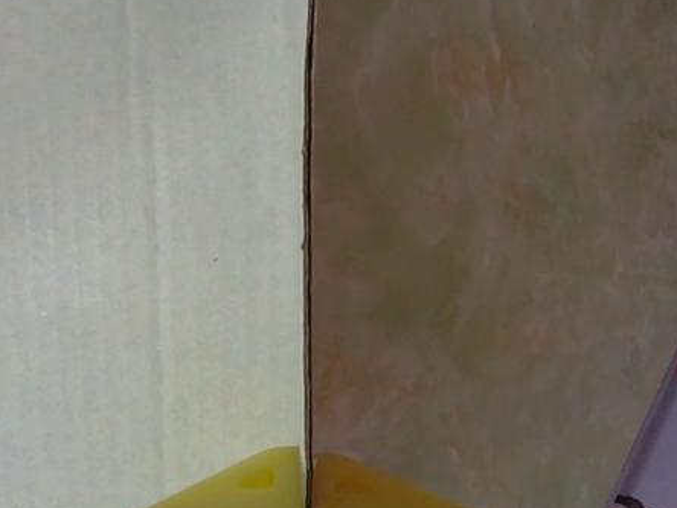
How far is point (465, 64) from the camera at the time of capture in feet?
0.891

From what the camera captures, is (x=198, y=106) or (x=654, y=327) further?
(x=654, y=327)

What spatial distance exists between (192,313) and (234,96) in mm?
65

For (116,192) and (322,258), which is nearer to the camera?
(116,192)

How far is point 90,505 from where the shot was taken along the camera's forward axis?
0.523 feet

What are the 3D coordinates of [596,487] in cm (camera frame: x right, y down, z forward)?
(18.6, 16.9, 44.3)

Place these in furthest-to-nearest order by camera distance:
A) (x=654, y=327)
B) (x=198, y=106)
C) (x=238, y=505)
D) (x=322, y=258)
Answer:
(x=654, y=327), (x=322, y=258), (x=198, y=106), (x=238, y=505)

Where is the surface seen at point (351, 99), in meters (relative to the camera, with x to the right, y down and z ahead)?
(0.005, -0.059, 0.227)

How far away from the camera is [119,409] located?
163mm

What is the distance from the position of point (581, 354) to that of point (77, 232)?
1.109 feet

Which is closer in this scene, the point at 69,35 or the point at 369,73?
the point at 69,35

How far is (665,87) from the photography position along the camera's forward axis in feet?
1.381

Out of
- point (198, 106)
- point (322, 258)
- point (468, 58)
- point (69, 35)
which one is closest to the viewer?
point (69, 35)

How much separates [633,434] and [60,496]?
17.63 inches

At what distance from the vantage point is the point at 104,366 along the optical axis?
0.525 ft

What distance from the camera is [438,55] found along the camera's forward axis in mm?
258

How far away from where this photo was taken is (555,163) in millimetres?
337

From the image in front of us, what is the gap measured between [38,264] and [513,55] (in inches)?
9.48

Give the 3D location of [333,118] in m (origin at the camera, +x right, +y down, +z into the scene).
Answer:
(-0.002, -0.051, 0.222)

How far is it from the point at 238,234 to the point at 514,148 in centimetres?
18.0

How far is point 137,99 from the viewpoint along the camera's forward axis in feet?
0.516

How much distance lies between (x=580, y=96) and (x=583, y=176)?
4.6 centimetres

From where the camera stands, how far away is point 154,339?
0.167 meters
